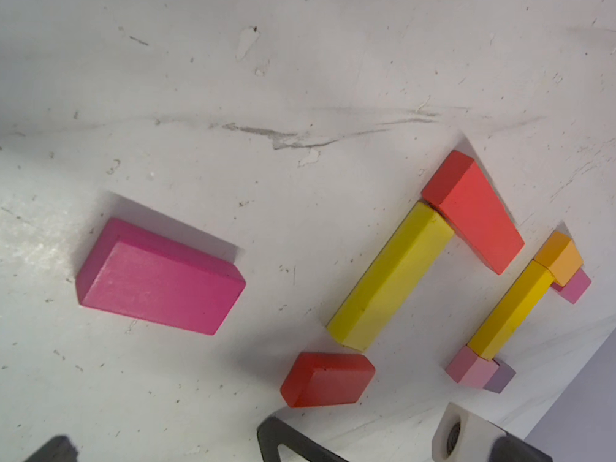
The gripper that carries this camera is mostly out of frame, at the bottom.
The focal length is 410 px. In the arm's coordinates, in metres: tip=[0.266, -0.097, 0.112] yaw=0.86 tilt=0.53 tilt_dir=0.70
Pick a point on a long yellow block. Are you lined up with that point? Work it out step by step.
Long yellow block: pixel (388, 276)
Spot straight below the gripper: (177, 263)
Gap right in the image ≈ 0.114 m
Gap up in the image ≈ -0.051 m
Image right, in the arm's axes = (cos(yaw), sin(yaw)) = (cos(0.86), sin(0.86)) = (0.652, 0.758)
Image up, in the arm's axes = (-sin(yaw), cos(yaw)) = (-0.758, 0.652)
Move = gap right · image right + gap up · image up = 0.114 · (0.652, 0.758) + (-0.051) · (-0.758, 0.652) = (0.113, 0.053) m
New position = tip + move = (0.266, -0.097) + (0.113, 0.053) = (0.379, -0.044) m
Distance to move = √(0.113² + 0.053²) = 0.125 m
Lined up (within 0.02 m)? 0.125 ≥ 0.02, so no
